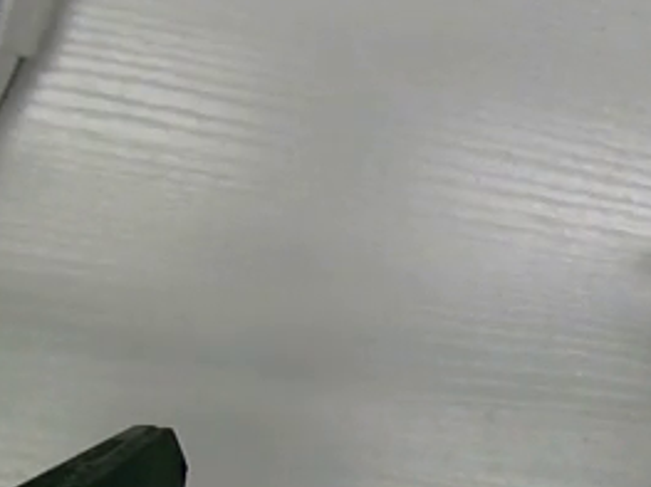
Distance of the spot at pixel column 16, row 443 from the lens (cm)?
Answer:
26.3 cm
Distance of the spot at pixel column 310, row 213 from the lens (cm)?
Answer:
27.0 cm
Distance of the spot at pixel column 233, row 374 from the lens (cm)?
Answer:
26.9 cm
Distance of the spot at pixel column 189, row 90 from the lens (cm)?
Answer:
26.5 cm
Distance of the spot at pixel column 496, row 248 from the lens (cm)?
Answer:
27.5 cm
